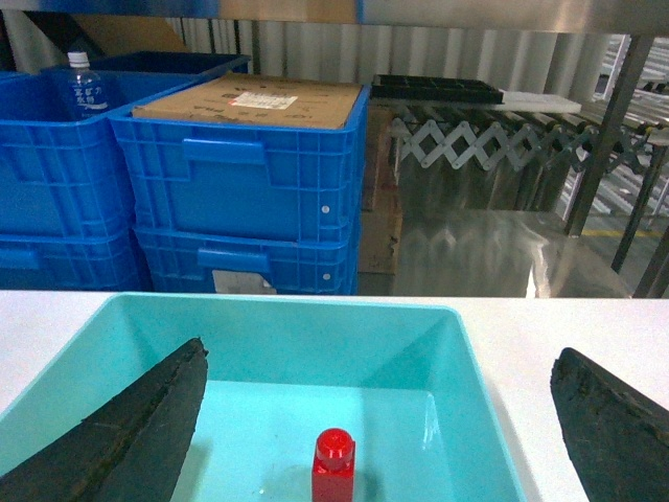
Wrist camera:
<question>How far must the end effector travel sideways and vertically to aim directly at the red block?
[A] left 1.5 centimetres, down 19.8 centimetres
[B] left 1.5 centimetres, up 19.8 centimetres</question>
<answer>[A]</answer>
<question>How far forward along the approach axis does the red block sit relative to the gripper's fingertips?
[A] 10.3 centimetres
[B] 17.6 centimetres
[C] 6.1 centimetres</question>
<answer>[A]</answer>
